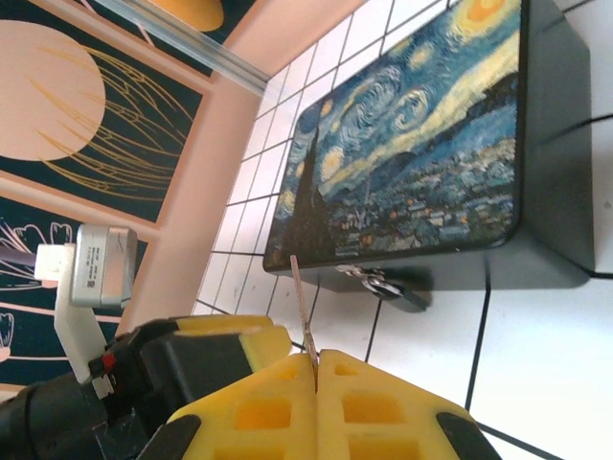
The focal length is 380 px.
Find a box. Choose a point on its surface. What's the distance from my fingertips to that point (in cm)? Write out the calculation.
Where the fingertips would meet: pixel (314, 373), depth ≈ 9.3 cm
Box: pixel (439, 170), depth ≈ 21.1 cm
Ahead = object depth - fingertip depth = 21.1 - 9.3 = 11.8 cm
Right of the fingertips ≈ 7.2 cm
Down from the fingertips ≈ -7.0 cm
Straight-line distance = √(ahead² + right² + down²) = √(11.8² + 7.2² + (-7.0)²) = 15.5 cm
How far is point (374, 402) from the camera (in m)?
0.071
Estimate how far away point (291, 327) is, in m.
0.438
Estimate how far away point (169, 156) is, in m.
0.803
